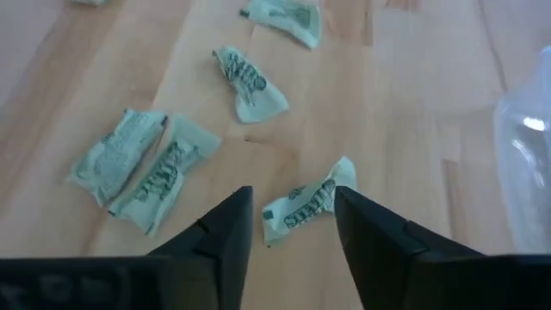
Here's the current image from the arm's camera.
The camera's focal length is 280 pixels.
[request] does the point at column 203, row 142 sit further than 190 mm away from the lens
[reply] nope
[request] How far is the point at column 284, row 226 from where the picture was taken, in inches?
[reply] From the viewpoint of this photo, the point at column 284, row 226 is 5.2 in away.
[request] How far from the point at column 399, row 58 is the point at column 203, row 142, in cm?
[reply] Between the point at column 203, row 142 and the point at column 399, row 58, the distance is 15.3 cm.
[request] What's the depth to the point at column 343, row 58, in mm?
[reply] The point at column 343, row 58 has a depth from the camera of 195 mm.
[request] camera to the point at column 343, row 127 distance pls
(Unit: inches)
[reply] Relative to the camera, the point at column 343, row 127 sits at a depth of 6.8 in.
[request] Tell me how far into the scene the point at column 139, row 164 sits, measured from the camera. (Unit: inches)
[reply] The range from the camera to the point at column 139, row 164 is 5.7 in.
